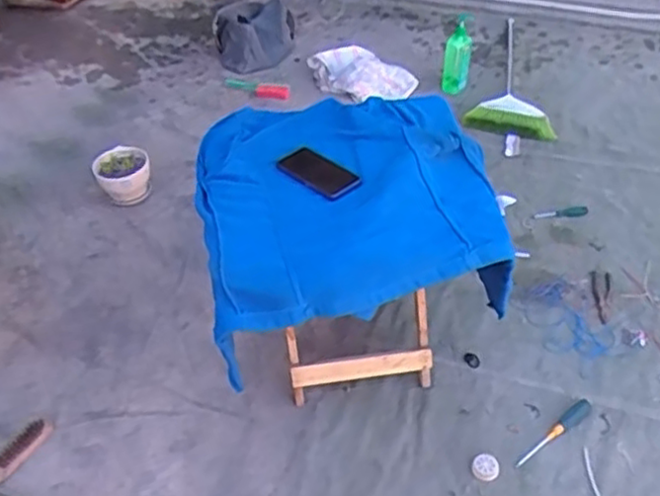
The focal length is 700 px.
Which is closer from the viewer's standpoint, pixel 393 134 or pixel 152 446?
pixel 393 134

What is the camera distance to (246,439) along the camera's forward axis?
1.421 metres

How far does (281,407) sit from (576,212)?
873 mm

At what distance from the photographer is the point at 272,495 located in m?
1.342

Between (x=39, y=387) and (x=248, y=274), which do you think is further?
(x=39, y=387)

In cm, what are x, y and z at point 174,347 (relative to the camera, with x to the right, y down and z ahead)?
(-36.0, 23.0, 160.7)

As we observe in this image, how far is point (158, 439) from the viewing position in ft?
4.823

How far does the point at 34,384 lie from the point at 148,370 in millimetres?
277

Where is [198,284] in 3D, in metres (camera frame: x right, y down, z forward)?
(-0.327, 0.089, 1.724)

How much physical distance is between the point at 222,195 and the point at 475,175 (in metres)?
0.439

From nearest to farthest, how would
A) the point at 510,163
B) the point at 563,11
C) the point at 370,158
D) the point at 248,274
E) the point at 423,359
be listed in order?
the point at 248,274, the point at 370,158, the point at 423,359, the point at 510,163, the point at 563,11

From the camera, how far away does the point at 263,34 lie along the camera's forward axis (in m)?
2.132

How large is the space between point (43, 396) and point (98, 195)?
65.5 cm

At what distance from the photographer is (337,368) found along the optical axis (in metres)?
1.431

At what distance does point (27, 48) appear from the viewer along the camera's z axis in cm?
234.7

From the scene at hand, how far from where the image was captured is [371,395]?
4.823ft

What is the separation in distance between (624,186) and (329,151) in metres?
0.896

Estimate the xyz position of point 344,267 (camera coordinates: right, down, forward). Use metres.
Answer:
(0.022, 0.030, 1.092)

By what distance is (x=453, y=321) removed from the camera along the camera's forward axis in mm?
1588

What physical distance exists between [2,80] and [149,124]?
2.165 ft

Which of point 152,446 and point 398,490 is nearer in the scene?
point 398,490

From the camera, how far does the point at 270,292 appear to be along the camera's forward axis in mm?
1065

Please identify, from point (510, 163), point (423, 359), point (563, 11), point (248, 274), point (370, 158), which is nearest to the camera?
point (248, 274)
